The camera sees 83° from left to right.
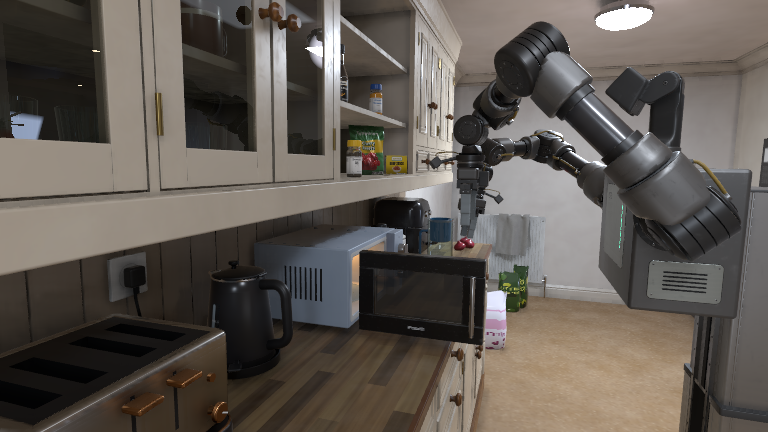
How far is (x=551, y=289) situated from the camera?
4.60 metres

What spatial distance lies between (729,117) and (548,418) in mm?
3419

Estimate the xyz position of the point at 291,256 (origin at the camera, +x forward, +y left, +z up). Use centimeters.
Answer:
(123.7, 26.3, -11.5)

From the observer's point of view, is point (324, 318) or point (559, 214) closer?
point (324, 318)

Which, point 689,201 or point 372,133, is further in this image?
point 372,133

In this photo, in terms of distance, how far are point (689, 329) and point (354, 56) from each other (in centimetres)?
386.9

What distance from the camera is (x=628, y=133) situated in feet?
2.32

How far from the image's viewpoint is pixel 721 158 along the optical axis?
4.04 m

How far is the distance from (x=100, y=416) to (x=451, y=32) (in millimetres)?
2241

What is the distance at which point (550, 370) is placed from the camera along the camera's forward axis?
296.2 cm

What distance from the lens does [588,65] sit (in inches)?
161.55

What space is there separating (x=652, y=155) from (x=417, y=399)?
0.61 metres

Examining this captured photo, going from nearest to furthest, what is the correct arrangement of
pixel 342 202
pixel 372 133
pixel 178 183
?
pixel 178 183 < pixel 342 202 < pixel 372 133

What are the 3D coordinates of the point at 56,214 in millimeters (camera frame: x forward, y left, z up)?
(407, 307, 1)

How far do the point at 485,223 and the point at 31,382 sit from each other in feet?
14.44

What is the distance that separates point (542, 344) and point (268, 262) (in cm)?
278.6

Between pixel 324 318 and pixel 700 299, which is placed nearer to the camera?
pixel 700 299

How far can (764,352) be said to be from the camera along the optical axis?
841 mm

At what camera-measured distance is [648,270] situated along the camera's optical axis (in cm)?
80.9

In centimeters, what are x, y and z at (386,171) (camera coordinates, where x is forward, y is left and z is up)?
(163.5, -0.9, 16.7)

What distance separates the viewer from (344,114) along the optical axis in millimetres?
1300

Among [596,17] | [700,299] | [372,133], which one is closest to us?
[700,299]

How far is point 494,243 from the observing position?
4.66 m
